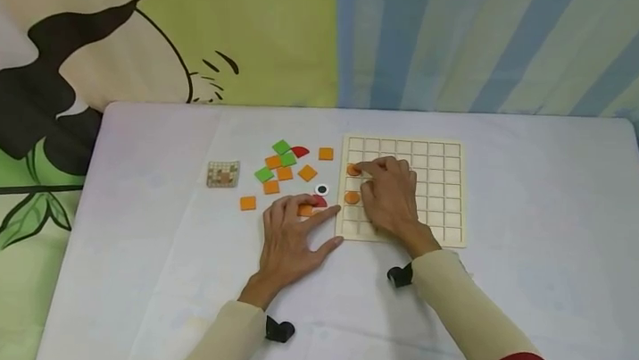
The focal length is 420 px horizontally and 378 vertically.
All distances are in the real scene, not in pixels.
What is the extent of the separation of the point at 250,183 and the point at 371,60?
0.303 m

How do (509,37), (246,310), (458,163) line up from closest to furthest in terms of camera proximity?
(246,310), (509,37), (458,163)

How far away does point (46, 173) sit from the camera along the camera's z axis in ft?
2.274

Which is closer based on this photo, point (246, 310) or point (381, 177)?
point (246, 310)

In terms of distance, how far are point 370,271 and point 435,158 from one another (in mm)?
258

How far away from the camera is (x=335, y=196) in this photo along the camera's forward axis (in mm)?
730

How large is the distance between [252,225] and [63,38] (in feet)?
1.387

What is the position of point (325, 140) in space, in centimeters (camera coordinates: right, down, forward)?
(1.2, -8.0, 77.6)

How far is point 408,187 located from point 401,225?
8.2 centimetres

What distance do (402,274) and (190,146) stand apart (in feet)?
1.492

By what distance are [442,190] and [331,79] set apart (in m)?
0.284

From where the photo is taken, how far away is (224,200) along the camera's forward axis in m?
0.735

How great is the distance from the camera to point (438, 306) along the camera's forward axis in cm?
50.8

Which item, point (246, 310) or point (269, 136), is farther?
point (269, 136)

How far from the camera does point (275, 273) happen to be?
62.5 centimetres

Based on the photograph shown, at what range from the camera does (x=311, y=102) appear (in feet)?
2.572

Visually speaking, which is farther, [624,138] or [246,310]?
[624,138]

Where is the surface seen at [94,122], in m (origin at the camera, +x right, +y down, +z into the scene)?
(-0.407, -0.114, 0.784)

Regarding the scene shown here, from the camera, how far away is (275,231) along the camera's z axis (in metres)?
0.660

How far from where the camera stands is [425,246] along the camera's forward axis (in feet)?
1.878

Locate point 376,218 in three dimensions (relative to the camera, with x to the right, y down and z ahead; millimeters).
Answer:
(88, 66, 642)

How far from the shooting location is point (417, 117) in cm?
79.1

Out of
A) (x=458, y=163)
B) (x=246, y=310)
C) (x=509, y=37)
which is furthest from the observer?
(x=458, y=163)
